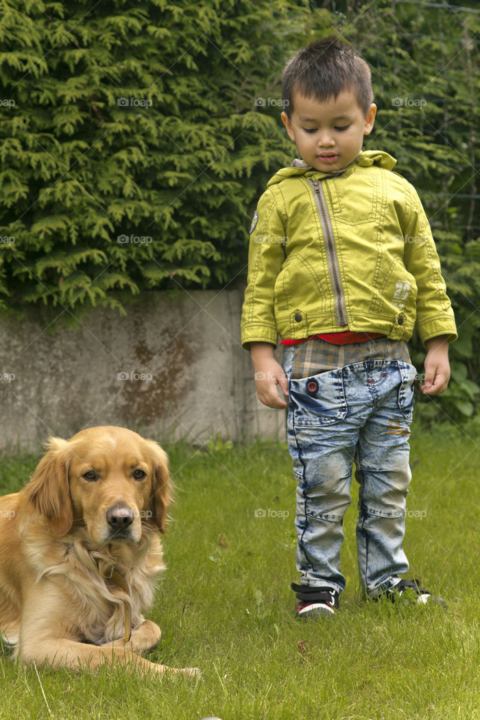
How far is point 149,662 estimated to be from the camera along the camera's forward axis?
2.49 meters

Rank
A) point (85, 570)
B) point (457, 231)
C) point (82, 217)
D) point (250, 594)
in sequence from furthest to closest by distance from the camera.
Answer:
point (457, 231) > point (82, 217) > point (250, 594) > point (85, 570)

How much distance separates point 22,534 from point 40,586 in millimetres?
205

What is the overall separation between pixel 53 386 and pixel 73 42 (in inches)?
86.1

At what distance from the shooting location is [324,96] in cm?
281

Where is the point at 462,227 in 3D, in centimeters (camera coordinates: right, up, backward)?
(181, 107, -661)

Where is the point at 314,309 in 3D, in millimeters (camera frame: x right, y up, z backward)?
(266, 182, -2911)

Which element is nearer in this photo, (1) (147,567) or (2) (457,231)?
(1) (147,567)

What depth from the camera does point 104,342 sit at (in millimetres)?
5375

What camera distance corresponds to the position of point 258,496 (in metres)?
4.50

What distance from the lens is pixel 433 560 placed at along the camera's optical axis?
357 cm

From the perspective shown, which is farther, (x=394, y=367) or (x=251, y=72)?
(x=251, y=72)

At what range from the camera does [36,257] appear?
5.12 meters

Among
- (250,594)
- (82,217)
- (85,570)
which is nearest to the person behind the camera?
(85,570)

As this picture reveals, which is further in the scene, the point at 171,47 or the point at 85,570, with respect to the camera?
the point at 171,47

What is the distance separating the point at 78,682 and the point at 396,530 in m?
1.29

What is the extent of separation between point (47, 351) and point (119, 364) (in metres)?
0.48

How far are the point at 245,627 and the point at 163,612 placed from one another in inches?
13.5

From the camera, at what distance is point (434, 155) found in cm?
638

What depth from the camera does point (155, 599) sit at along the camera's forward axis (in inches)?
125

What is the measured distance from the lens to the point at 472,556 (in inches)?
142

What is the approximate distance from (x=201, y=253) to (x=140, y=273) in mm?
440

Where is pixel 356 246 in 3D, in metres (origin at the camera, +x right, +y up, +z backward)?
(0.42, 0.41, -2.90)
